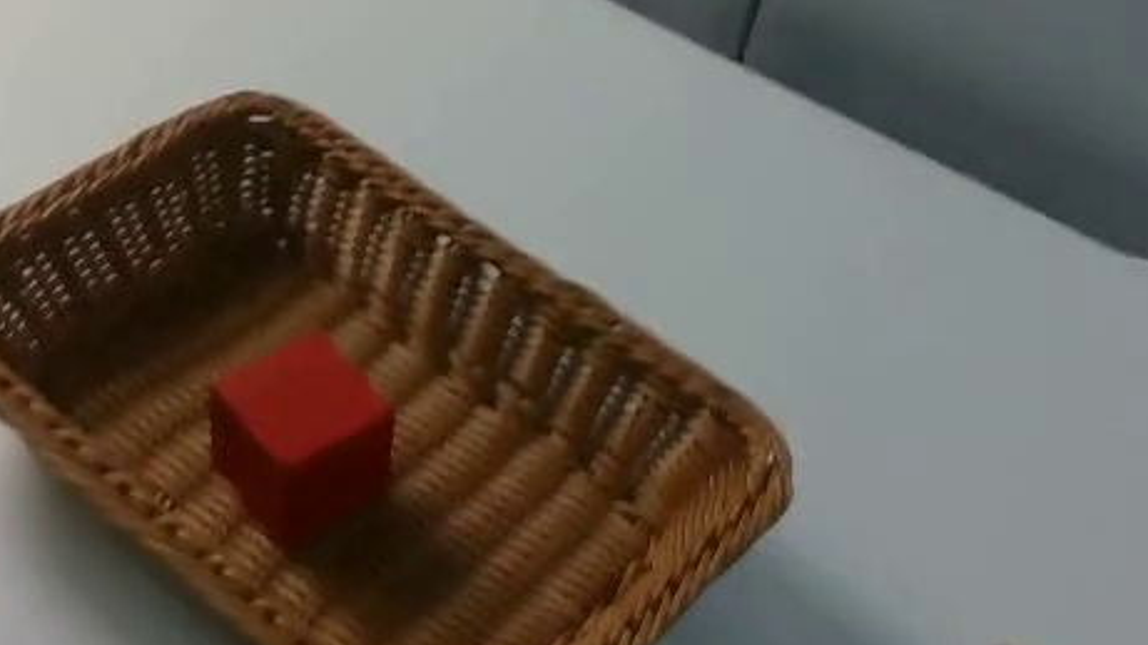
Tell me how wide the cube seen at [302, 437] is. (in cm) 6.7 cm
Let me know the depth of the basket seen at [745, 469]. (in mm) 519 mm
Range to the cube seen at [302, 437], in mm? 534 mm
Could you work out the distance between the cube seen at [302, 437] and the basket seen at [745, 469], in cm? 15.4 cm
